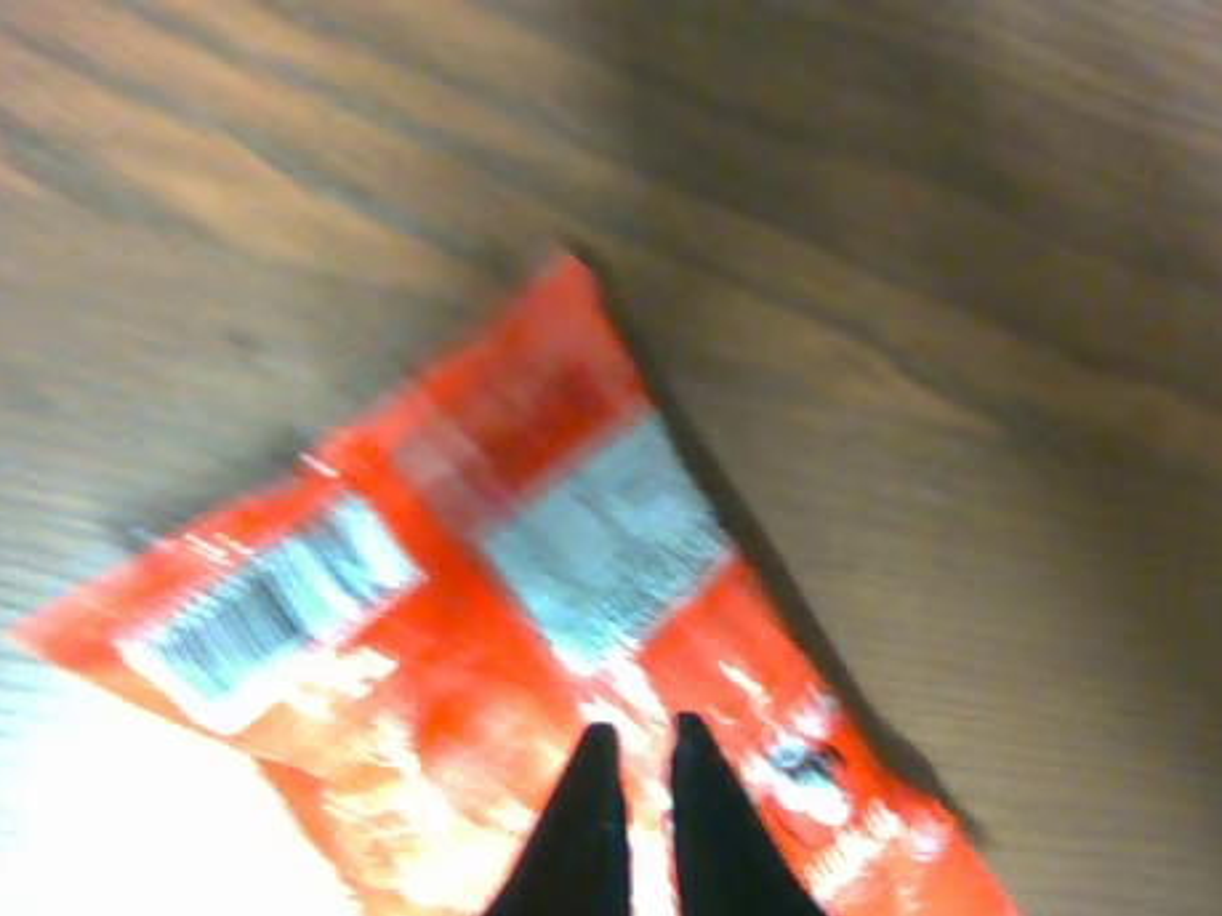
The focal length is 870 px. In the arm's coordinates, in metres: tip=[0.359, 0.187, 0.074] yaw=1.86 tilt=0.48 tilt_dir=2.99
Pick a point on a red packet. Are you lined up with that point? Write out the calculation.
Red packet: at (483, 589)
Where the gripper would land: (559, 684)
Offset right in the image ≈ -0.013 m
Offset up in the image ≈ 0.016 m
Image right, in the arm's axes = (cos(yaw), sin(yaw)) = (cos(1.86), sin(1.86)) = (-0.285, 0.958)
Image up, in the arm's axes = (-sin(yaw), cos(yaw)) = (-0.958, -0.285)
Move = offset right · image right + offset up · image up = -0.013 · (-0.285, 0.958) + 0.016 · (-0.958, -0.285) = (-0.012, -0.017) m
New position = tip + move = (0.359, 0.187) + (-0.012, -0.017) = (0.347, 0.170) m
Length of the move = √((-0.012)² + (-0.017)²) = 0.021 m
Lined up (within 0.02 m)? 0.021 ≥ 0.02, so no
